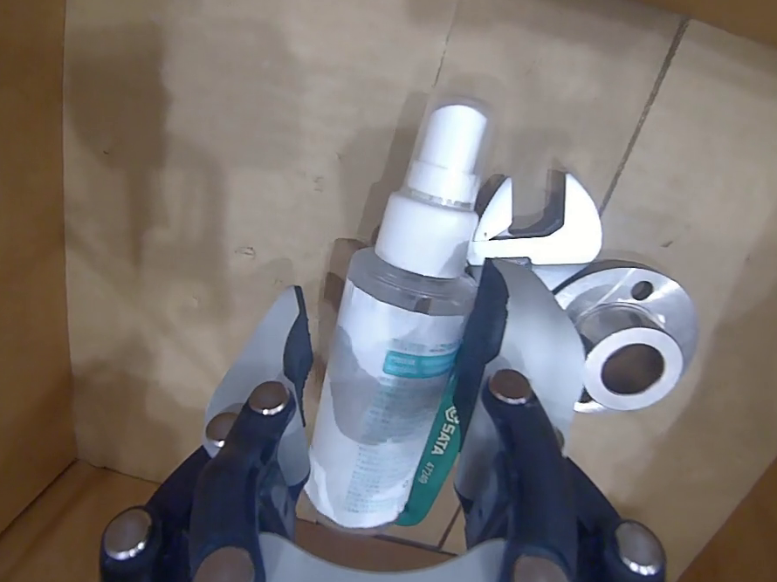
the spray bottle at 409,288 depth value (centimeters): 11.2
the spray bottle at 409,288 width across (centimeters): 3.4
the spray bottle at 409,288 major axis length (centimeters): 13.0
